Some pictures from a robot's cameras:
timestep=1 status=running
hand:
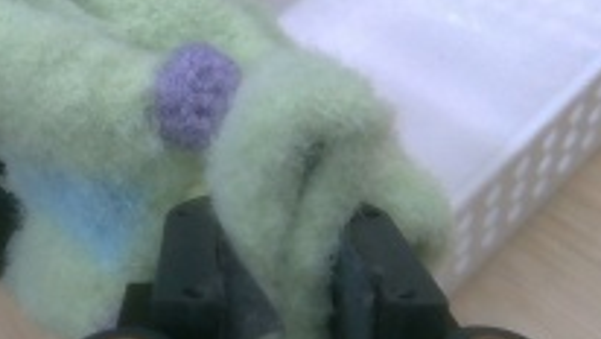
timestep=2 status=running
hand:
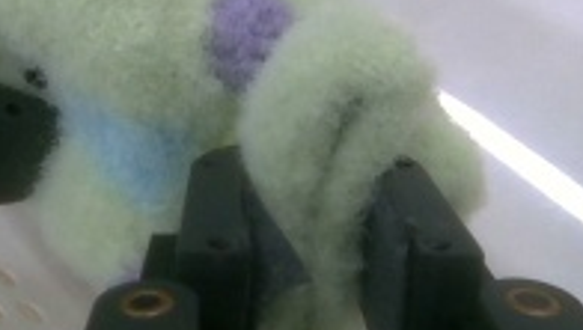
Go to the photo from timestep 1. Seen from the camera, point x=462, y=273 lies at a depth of 0.26 metres.
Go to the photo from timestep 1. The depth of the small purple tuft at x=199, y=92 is 0.08 metres.
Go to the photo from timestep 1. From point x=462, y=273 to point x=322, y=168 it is 0.20 metres.
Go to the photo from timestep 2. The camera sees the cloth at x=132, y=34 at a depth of 0.10 metres.
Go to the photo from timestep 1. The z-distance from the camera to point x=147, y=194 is 0.09 metres.
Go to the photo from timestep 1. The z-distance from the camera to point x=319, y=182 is 0.08 metres.
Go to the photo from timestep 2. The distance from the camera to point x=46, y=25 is 0.10 metres.
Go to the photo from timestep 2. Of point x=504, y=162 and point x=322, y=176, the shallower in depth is point x=322, y=176.
